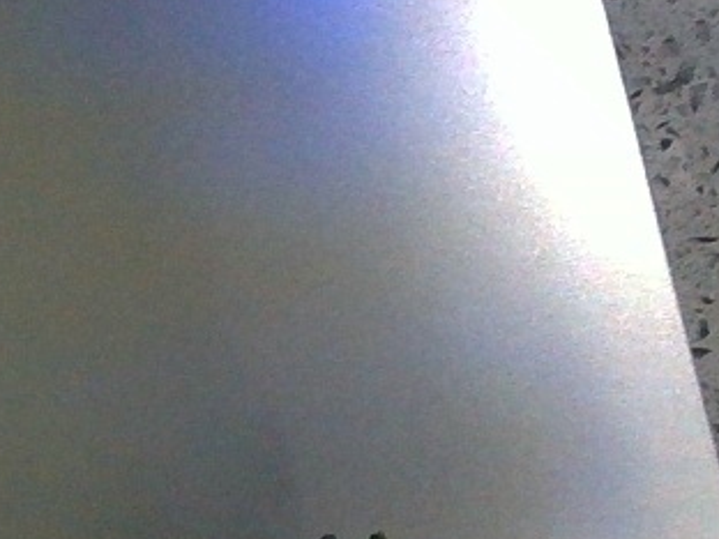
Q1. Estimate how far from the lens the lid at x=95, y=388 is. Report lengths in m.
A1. ~0.112 metres

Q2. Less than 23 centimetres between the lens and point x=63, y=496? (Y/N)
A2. Y

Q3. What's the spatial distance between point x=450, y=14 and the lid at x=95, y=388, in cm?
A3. ~6.3 centimetres

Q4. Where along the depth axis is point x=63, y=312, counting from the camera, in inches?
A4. ~4.5 inches

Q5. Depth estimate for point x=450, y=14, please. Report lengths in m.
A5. ~0.115 metres

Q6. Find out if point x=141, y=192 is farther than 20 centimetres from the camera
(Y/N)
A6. N

